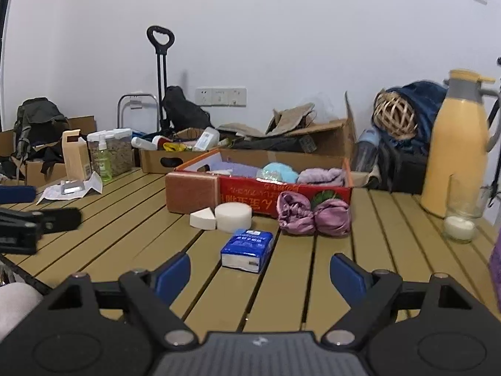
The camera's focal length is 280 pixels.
If the black bag at pixel (185, 115) were picked up and set down at the yellow thermos jug, it would have traveled across the image to the right.
If the robot picked up the yellow thermos jug, it would carry it to the lilac towel at pixel (294, 208) by moving it to the left in the frame.
the depth move for the black bag at pixel (185, 115) to reach the lilac towel at pixel (294, 208), relative to the camera, is closer
depth from camera, the yellow thermos jug vs the black bag at pixel (185, 115): closer
Vertical direction in the photo, the lilac towel at pixel (294, 208) to the black bag at pixel (185, 115): up.
